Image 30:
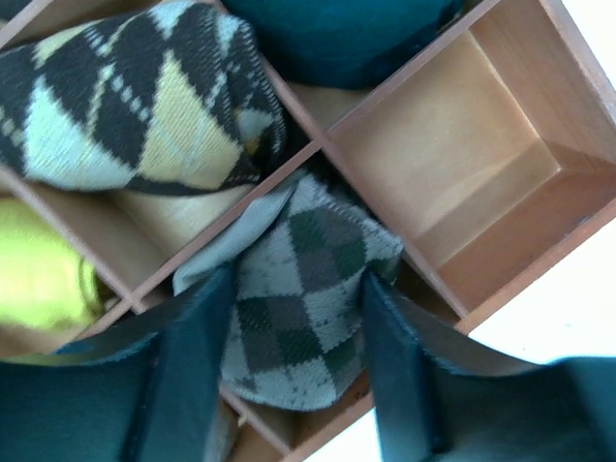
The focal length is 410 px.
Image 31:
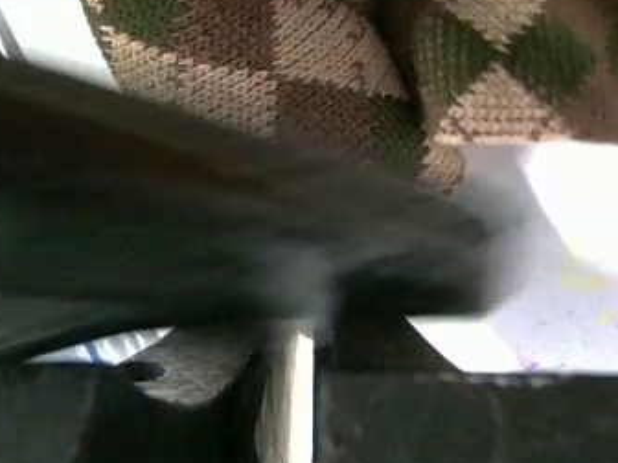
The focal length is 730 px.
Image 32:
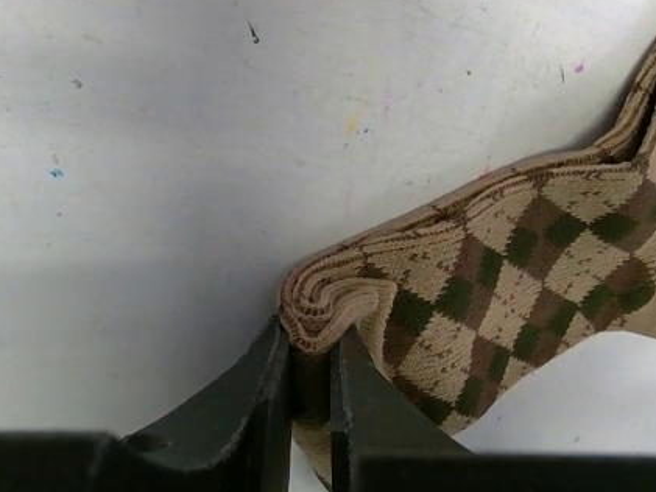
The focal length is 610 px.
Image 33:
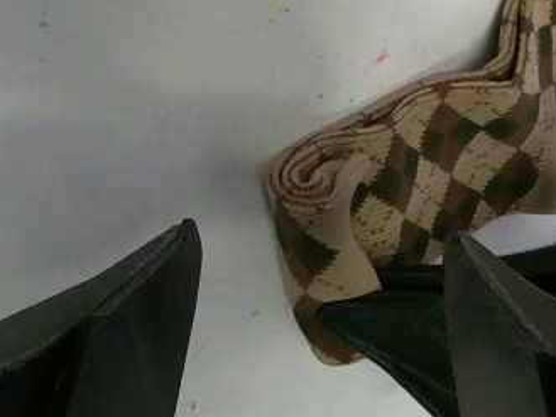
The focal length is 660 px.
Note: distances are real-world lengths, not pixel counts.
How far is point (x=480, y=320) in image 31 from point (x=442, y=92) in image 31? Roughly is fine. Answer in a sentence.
The distance of point (x=480, y=320) in image 31 from point (x=442, y=92) in image 31 is about 6 cm.
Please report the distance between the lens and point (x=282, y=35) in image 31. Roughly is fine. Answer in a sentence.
Looking through the camera, point (x=282, y=35) in image 31 is about 11 cm away.
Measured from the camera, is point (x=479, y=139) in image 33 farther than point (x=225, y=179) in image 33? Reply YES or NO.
YES
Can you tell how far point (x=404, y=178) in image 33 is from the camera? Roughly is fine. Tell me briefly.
The depth of point (x=404, y=178) in image 33 is 23 cm.
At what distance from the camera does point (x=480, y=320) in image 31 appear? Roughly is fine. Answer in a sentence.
The camera sees point (x=480, y=320) in image 31 at a depth of 15 cm.
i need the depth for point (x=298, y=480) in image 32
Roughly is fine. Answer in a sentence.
The camera is separated from point (x=298, y=480) in image 32 by 18 cm.
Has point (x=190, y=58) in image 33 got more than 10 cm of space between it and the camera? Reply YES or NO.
YES
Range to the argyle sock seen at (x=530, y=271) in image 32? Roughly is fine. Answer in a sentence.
Looking through the camera, the argyle sock seen at (x=530, y=271) in image 32 is about 18 cm away.
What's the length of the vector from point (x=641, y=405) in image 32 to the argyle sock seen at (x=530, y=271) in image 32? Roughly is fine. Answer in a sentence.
The segment joining point (x=641, y=405) in image 32 and the argyle sock seen at (x=530, y=271) in image 32 has a length of 14 cm.
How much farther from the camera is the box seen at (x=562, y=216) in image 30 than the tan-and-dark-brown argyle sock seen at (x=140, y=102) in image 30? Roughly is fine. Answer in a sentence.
Along the depth axis, the box seen at (x=562, y=216) in image 30 lies beyond the tan-and-dark-brown argyle sock seen at (x=140, y=102) in image 30 by 4 cm.
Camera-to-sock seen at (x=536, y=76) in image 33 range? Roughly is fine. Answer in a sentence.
The camera depth at the sock seen at (x=536, y=76) in image 33 is 25 cm.
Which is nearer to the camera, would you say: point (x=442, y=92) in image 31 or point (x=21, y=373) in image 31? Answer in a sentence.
In the depth comparison of point (x=442, y=92) in image 31 and point (x=21, y=373) in image 31, the closer one is point (x=21, y=373) in image 31.
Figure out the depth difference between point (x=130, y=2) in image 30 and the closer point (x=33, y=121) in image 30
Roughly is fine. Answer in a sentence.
The depth gap between point (x=33, y=121) in image 30 and the farther point (x=130, y=2) in image 30 is 3 cm.
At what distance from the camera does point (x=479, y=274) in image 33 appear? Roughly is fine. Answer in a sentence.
Looking through the camera, point (x=479, y=274) in image 33 is about 11 cm away.
